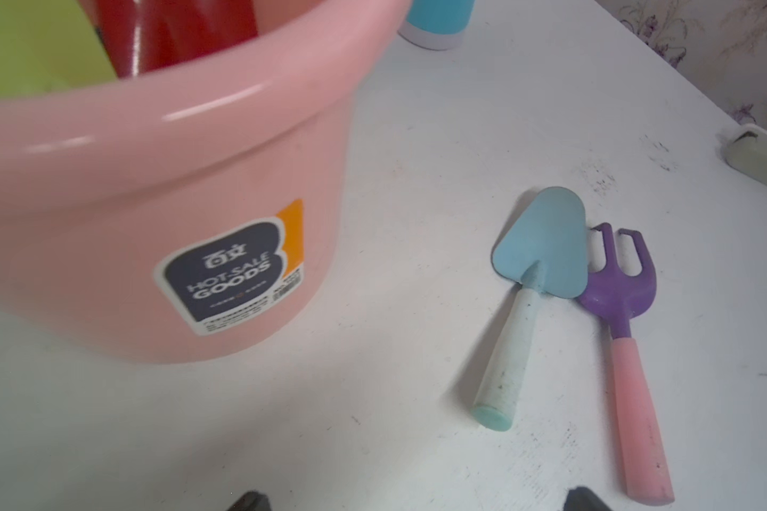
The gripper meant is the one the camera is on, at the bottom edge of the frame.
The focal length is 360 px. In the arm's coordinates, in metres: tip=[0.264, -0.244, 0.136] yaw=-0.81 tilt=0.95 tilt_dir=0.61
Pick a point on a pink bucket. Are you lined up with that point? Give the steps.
Pink bucket: pixel (55, 197)
Where the gripper would land if it went straight down: (375, 499)
Error right in the picture ≈ -0.073 m
Error up in the picture ≈ 0.046 m
Picture right, in the arm's axes = (cos(yaw), sin(yaw)) = (cos(-0.81), sin(-0.81)) = (0.689, -0.724)
Picture up, in the arm's axes = (-sin(yaw), cos(yaw)) = (0.724, 0.689)
Move = error right * picture right + error up * picture up = -0.073 * (0.689, -0.724) + 0.046 * (0.724, 0.689) = (-0.017, 0.085) m
Target = tip + move = (0.264, -0.244) + (-0.017, 0.085) = (0.247, -0.159) m
Length of the move = sqrt((-0.017)^2 + 0.085^2) = 0.087 m
Lined up (within 0.02 m)? 0.087 >= 0.02, so no
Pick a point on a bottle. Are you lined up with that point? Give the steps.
Bottle: pixel (434, 24)
Where the gripper would land if it went straight down: (375, 499)
Error right in the picture ≈ 0.037 m
Error up in the picture ≈ 0.401 m
Picture right, in the arm's axes = (cos(yaw), sin(yaw)) = (cos(-0.81), sin(-0.81)) = (0.689, -0.724)
Picture up, in the arm's axes = (-sin(yaw), cos(yaw)) = (0.724, 0.689)
Move = error right * picture right + error up * picture up = 0.037 * (0.689, -0.724) + 0.401 * (0.724, 0.689) = (0.316, 0.250) m
Target = tip + move = (0.264, -0.244) + (0.316, 0.250) = (0.580, 0.006) m
Length of the move = sqrt(0.316^2 + 0.250^2) = 0.403 m
Lined up (within 0.02 m)? 0.403 >= 0.02, so no
